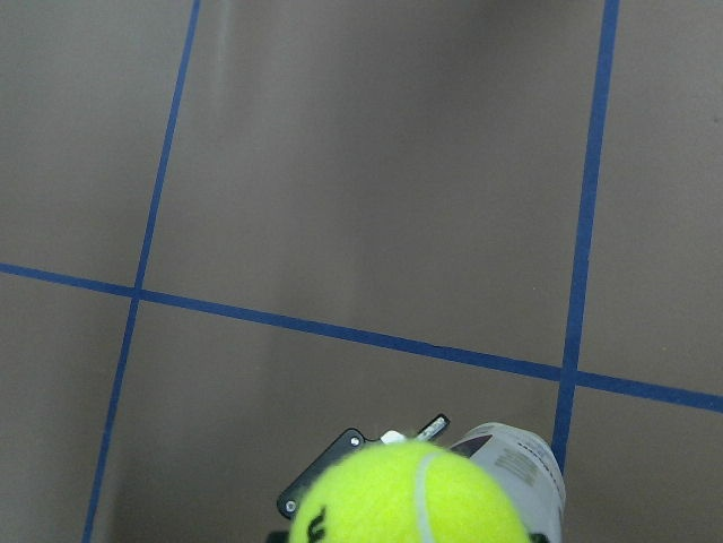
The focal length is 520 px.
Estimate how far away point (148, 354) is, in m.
0.502
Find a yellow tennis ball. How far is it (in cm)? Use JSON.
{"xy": [410, 491], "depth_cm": 13.8}
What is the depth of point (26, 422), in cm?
55.0
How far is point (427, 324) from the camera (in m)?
0.404
